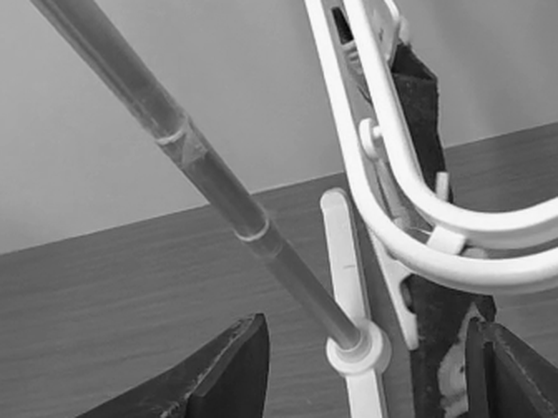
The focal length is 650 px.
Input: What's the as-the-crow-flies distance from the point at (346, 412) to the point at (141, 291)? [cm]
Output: Roughly 31.4 cm.
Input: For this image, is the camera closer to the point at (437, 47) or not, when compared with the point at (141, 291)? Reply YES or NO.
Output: YES.
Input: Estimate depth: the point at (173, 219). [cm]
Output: Roughly 83.9 cm.
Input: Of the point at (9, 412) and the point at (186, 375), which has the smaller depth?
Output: The point at (186, 375).
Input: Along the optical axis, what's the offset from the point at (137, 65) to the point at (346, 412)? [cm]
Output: Roughly 28.7 cm.
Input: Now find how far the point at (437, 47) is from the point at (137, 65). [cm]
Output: Roughly 35.5 cm.
